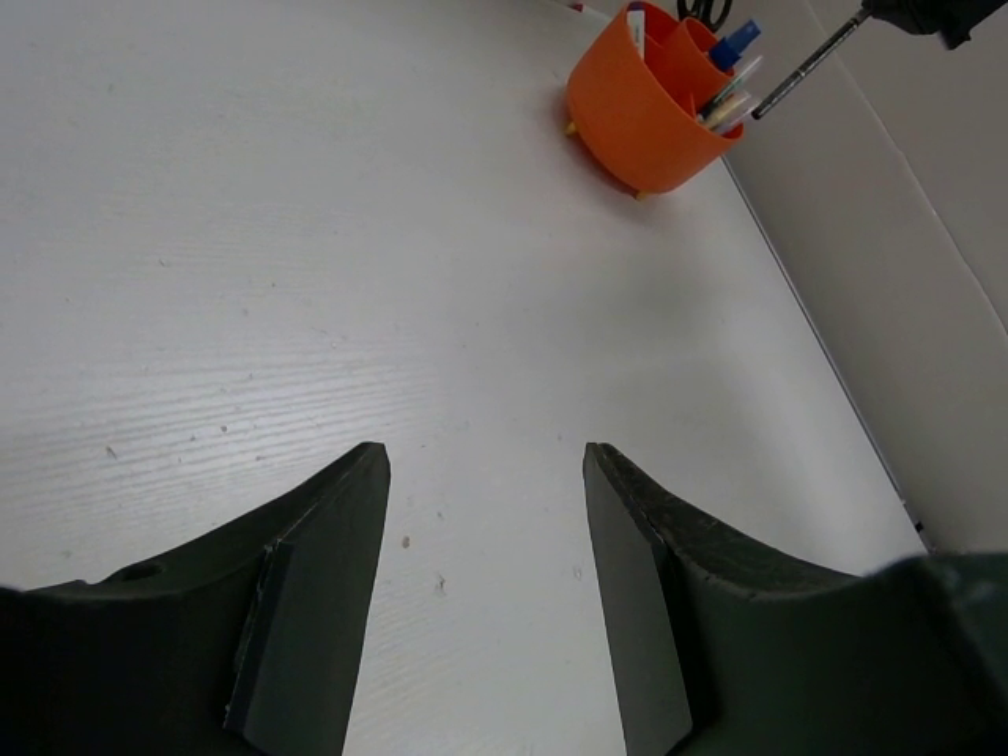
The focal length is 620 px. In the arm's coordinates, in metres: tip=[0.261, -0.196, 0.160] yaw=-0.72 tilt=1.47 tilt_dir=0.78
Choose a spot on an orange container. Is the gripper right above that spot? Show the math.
Orange container: pixel (649, 140)
Spot straight below the gripper: (291, 585)
Offset right in the image ~ 0.205 m
Offset up in the image ~ 0.369 m
Image right, in the arm's axes = (cos(yaw), sin(yaw)) = (cos(-0.72), sin(-0.72)) = (0.752, -0.659)
Image up, in the arm's axes = (-sin(yaw), cos(yaw)) = (0.659, 0.752)
Move = offset right * image right + offset up * image up = 0.205 * (0.752, -0.659) + 0.369 * (0.659, 0.752) = (0.397, 0.142) m
Target = tip + move = (0.261, -0.196) + (0.397, 0.142) = (0.658, -0.054) m
Length of the move = sqrt(0.397**2 + 0.142**2) = 0.422 m
Lined up (within 0.02 m)? 0.422 >= 0.02, so no
